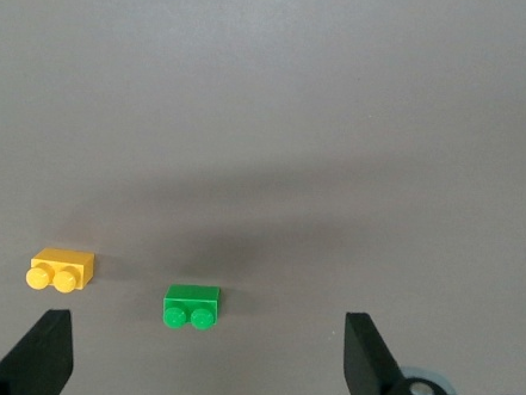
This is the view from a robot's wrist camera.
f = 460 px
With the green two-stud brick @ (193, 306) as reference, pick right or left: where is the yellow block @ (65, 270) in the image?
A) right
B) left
B)
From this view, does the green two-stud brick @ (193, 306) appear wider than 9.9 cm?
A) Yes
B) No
B)
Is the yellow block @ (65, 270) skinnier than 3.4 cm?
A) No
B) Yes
A)
